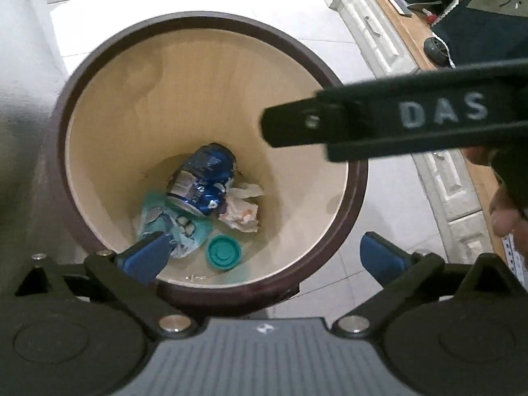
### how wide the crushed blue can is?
Close to 4.2 inches.

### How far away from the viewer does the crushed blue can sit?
16.1 inches from the camera.

